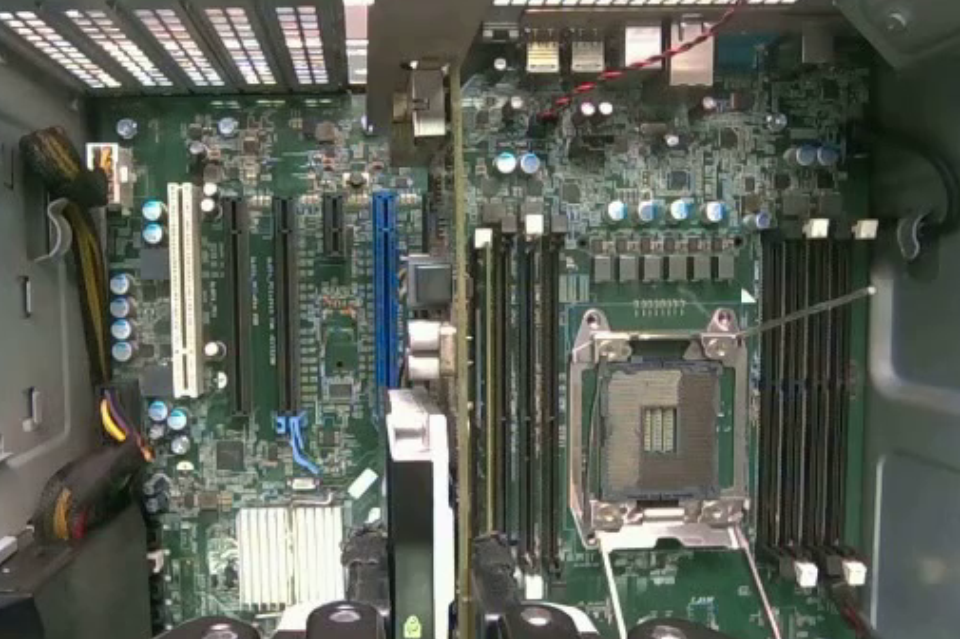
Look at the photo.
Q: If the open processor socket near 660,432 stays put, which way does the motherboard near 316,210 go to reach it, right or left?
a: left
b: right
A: b: right
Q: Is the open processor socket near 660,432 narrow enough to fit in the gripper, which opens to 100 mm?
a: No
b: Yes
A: b: Yes
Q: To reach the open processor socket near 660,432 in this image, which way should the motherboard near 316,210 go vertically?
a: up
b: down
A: b: down
